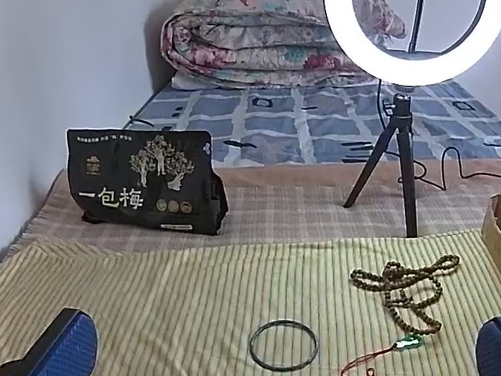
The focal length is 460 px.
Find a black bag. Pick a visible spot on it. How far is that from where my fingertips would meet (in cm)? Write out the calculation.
Where the fingertips would meet: at (280, 304), depth ≈ 13.1 cm
Black bag: at (137, 177), depth ≈ 63.3 cm
Ahead = object depth - fingertip depth = 63.3 - 13.1 = 50.2 cm
Right of the fingertips ≈ -20.5 cm
Down from the fingertips ≈ -4.5 cm
Straight-line distance = √(ahead² + right² + down²) = √(50.2² + (-20.5)² + (-4.5)²) = 54.4 cm
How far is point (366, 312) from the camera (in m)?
0.498
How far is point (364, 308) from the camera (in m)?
0.503
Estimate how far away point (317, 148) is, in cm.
96.6
